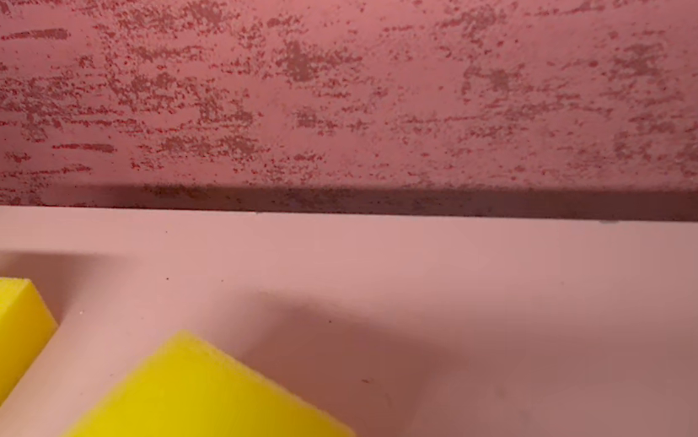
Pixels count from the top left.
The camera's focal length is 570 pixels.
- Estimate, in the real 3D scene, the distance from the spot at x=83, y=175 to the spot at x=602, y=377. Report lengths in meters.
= 0.413
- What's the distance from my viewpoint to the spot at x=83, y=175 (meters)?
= 0.457
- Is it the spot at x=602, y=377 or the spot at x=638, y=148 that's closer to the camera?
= spot at x=602, y=377
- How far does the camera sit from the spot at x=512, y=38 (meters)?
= 0.323
